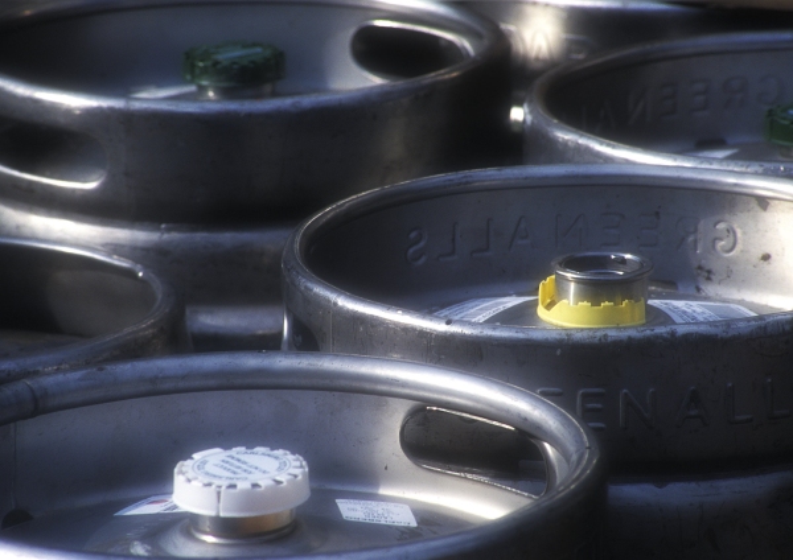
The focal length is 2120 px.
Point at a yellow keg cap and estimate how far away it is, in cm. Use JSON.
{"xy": [595, 291], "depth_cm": 118.7}
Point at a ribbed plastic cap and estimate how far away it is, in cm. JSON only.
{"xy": [241, 482], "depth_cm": 97.1}
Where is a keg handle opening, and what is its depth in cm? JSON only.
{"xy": [405, 49], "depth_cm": 173.2}
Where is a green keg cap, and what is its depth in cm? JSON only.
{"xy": [234, 65], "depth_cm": 160.8}
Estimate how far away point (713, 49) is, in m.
1.61
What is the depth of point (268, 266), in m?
1.44
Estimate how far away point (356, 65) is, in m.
1.76
